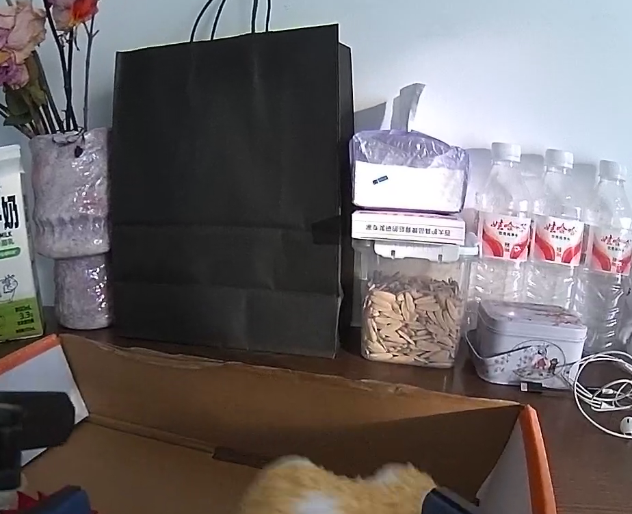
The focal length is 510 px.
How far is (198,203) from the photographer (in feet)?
1.691

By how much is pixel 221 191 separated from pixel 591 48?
17.96 inches

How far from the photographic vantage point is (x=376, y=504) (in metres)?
0.195

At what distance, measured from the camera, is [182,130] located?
51.0cm

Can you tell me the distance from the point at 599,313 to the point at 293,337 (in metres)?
0.344

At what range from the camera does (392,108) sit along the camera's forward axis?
52.4 cm

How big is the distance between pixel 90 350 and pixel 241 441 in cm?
12.9

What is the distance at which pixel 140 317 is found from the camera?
0.544 m

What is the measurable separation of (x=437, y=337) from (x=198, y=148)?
302 millimetres

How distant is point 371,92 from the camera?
0.561 m

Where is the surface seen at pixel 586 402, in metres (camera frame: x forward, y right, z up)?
(0.414, 0.255, -0.119)

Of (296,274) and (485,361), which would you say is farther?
(296,274)

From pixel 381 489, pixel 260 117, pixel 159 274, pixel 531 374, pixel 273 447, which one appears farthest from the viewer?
pixel 159 274

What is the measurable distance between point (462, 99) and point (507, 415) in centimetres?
39.1

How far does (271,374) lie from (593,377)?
1.114 feet

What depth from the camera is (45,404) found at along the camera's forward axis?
142 mm

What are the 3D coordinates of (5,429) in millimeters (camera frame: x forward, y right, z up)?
(105, -77, -40)

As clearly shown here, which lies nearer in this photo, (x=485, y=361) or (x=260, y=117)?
(x=485, y=361)

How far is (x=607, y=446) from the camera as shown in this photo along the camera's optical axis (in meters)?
0.343

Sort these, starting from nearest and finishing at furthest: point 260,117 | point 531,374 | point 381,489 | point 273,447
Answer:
point 381,489 < point 273,447 < point 531,374 < point 260,117

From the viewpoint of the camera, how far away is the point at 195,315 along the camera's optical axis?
1.735 ft

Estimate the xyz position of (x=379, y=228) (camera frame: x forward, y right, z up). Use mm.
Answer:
(436, 54, 25)

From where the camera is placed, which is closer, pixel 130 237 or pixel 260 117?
pixel 260 117
